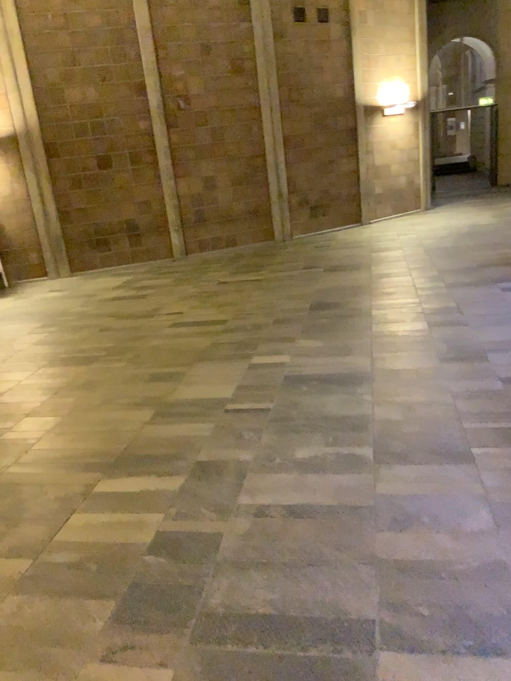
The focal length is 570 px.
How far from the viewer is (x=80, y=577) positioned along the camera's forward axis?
84.8 inches

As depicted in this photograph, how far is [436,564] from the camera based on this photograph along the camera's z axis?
2016 mm

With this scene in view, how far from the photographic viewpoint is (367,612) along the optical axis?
1.84m

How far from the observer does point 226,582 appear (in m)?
2.05

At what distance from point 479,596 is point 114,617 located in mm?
1226

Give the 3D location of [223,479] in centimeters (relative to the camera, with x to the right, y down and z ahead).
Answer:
(-15, 70, 272)

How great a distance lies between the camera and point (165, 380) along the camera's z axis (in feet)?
13.4

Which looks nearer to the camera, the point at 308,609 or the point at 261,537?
the point at 308,609

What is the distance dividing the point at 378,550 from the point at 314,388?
5.33 feet

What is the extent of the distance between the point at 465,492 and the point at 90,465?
1.86 meters

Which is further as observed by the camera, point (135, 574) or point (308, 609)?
point (135, 574)

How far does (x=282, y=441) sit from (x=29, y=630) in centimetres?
150

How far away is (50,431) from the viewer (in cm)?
348

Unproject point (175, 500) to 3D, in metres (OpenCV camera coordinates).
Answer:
(-0.36, 0.77, 2.59)

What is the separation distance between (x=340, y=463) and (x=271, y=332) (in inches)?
88.0

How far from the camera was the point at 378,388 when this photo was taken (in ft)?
11.7

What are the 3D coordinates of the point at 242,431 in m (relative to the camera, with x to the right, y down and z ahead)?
(-0.07, 0.55, 3.19)

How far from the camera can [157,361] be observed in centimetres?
450

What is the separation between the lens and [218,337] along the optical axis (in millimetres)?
4895

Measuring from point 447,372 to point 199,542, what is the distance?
208 centimetres
